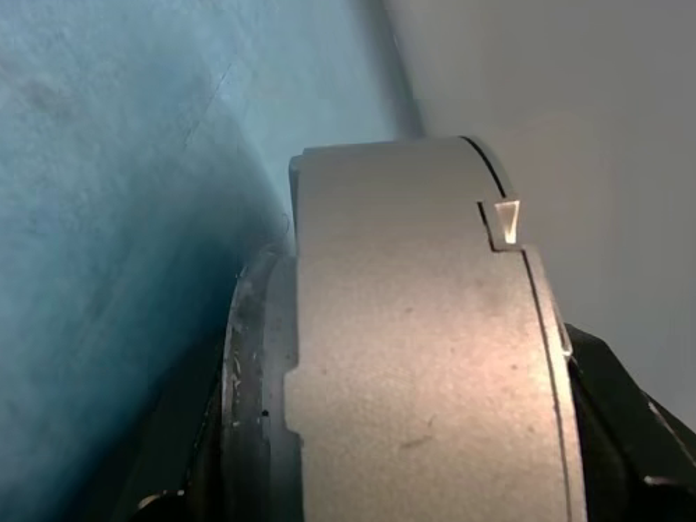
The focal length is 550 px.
Operator: Depth of the motor housing at (250, 438) from the viewer in m? A rough figure will do.
Robot: 0.07 m, roughly.
Operator: From the camera, how far is the lid at (424, 383) in m? A rough figure will do.
Robot: Roughly 0.06 m from the viewpoint.
Operator: What's the depth of the surface at (327, 170) in this frame in m? A rough figure will do.
Robot: The surface at (327, 170) sits about 0.08 m away.
Operator: Report the depth value at the surface at (129, 451). (in m) A rough figure will do.
Robot: About 0.07 m from the camera.
Operator: Camera distance of the surface at (624, 447) in m? A rough figure will do.
Robot: Depth: 0.06 m.
